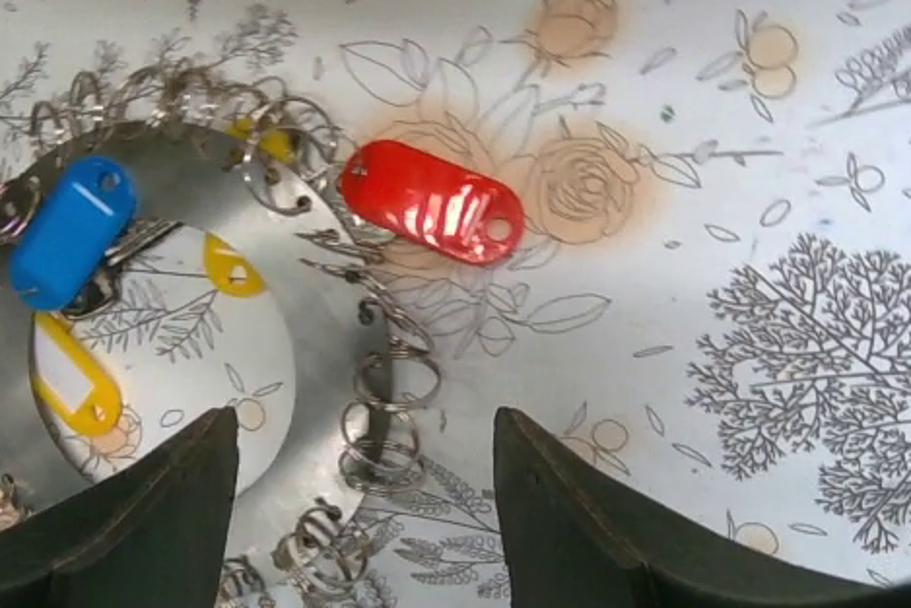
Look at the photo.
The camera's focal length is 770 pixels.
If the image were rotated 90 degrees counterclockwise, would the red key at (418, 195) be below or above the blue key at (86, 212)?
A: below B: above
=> B
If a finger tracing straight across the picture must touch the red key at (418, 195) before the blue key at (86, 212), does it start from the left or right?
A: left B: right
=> B
